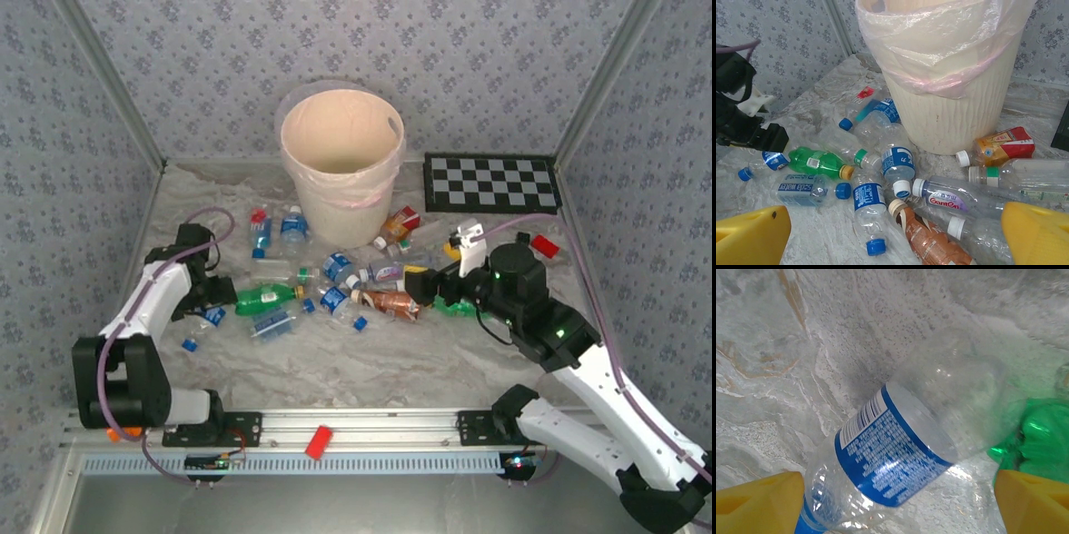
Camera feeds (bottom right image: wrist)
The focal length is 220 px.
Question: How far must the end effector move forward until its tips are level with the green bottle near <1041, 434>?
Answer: about 2.0 cm

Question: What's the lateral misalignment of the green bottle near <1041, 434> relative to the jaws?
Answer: right by 7.1 cm

